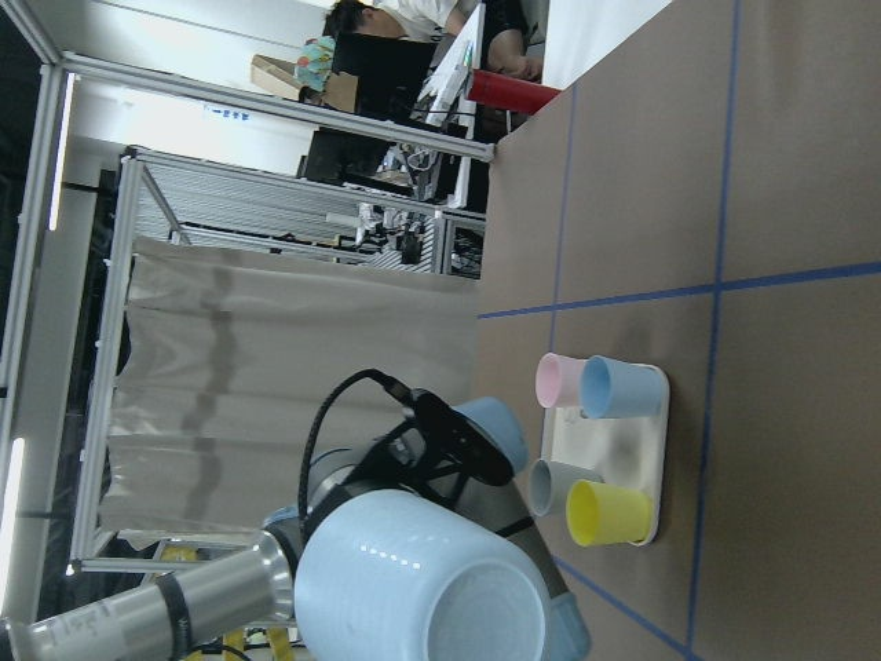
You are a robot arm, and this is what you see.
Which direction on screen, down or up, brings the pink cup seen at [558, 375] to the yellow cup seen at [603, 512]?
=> down
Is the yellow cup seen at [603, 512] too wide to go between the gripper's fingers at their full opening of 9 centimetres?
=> No
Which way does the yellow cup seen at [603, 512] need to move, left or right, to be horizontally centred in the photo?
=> left
